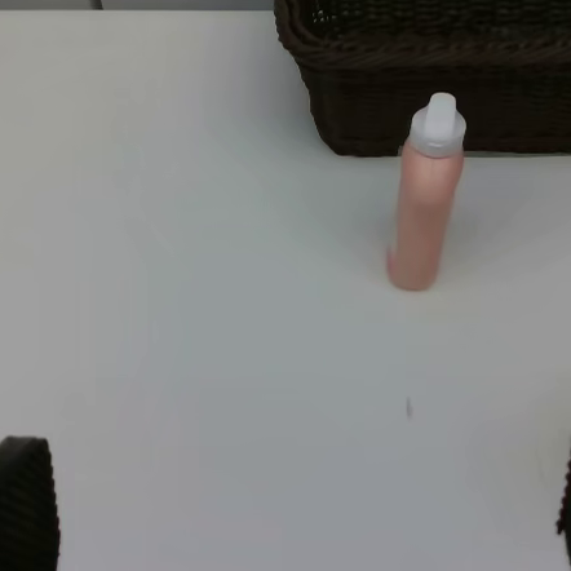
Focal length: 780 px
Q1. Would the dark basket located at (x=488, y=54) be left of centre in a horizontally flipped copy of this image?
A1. yes

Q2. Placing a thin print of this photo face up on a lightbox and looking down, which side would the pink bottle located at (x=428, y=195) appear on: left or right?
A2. right

